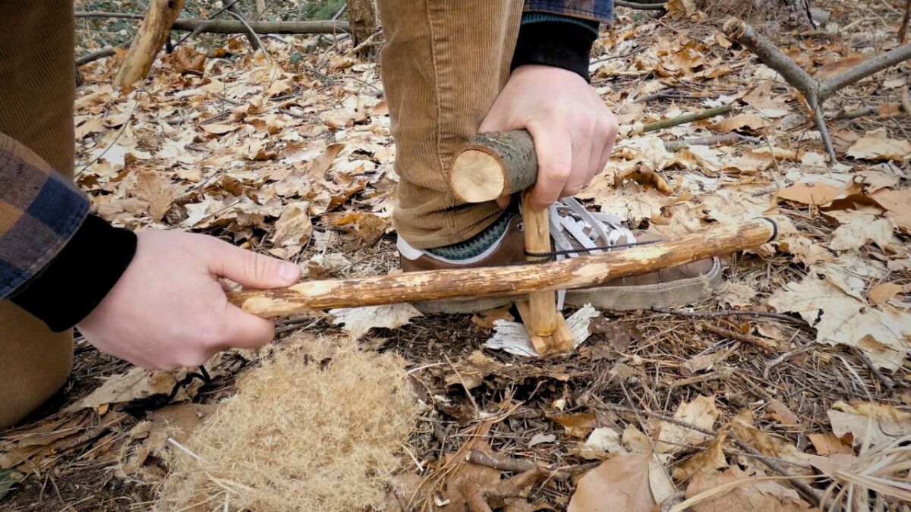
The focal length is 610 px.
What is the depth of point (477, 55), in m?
0.492
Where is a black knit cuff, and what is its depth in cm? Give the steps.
Position in the image: (78, 274)
Endpoints: (36, 316), (128, 230)
Size in the image = √((128 − 36)² + (316 − 230)²) = 126 px
True size ≈ 7.7 cm
Depth = focal length × true size ÷ size in the image = 610 × 7.7 ÷ 126 = 37.3 cm
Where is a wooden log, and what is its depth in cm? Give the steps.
Position in the image: (507, 273)
Endpoints: (238, 305), (776, 232)
Size in the image = √((776 − 238)² + (305 − 232)²) = 543 px
True size ≈ 43.5 cm
Depth = focal length × true size ÷ size in the image = 610 × 43.5 ÷ 543 = 48.9 cm
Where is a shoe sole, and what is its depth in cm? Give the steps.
Position in the image: (601, 296)
Endpoints: (418, 309), (716, 288)
Size in the image = √((716 − 418)² + (309 − 288)²) = 299 px
True size ≈ 28.9 cm
Depth = focal length × true size ÷ size in the image = 610 × 28.9 ÷ 299 = 59.0 cm
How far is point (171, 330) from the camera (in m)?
0.389
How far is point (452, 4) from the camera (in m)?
0.467
